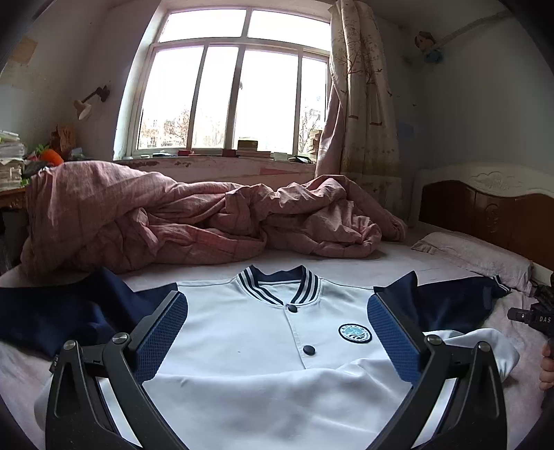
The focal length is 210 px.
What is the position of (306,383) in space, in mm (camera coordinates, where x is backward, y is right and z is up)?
(-178, 32, -158)

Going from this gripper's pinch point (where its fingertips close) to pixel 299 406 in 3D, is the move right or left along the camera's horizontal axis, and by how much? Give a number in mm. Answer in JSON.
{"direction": "right", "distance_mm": 23}

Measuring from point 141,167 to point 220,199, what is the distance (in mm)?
839

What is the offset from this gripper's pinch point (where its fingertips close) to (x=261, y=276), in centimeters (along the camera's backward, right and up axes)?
(-36.2, -3.3, -7.3)

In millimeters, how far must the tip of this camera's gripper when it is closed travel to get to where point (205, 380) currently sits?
149

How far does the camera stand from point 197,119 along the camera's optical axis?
4.093 feet

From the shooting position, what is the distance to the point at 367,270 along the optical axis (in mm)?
590

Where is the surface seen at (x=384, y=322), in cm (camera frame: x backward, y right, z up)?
(-8.8, 5.3, -4.5)

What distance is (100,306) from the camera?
0.256 metres

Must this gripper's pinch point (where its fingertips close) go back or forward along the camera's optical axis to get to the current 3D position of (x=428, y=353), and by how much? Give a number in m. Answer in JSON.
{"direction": "back", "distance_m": 0.076}

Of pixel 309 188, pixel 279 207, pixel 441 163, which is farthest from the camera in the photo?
pixel 441 163

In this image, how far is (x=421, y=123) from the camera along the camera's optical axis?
1.279 meters

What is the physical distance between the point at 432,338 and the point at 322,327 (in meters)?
0.295

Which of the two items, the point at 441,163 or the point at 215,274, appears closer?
the point at 215,274

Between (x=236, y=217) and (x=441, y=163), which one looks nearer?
(x=236, y=217)

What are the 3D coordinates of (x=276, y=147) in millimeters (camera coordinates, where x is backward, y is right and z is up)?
(-1372, 5, 565)

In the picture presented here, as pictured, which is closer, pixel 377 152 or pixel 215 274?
pixel 215 274

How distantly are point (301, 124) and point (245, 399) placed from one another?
1.520 metres

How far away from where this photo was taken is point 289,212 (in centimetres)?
71.6

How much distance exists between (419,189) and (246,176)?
50.29 inches

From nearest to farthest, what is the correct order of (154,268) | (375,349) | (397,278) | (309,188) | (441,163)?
1. (375,349)
2. (154,268)
3. (397,278)
4. (309,188)
5. (441,163)

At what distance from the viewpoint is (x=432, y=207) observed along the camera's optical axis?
1.216m

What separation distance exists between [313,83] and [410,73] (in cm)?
96.6

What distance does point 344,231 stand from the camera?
27.75 inches

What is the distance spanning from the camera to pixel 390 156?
1.108 meters

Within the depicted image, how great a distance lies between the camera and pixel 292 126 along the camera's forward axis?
1353mm

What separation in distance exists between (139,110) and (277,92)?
3.359 feet
